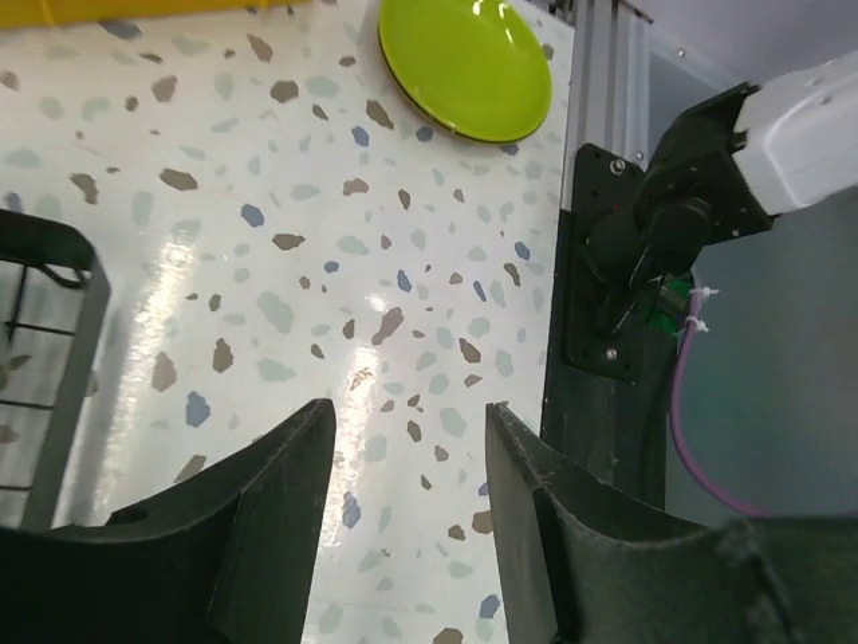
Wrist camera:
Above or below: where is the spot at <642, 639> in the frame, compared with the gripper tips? below
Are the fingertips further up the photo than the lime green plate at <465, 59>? no
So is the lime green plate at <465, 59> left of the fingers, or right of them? right
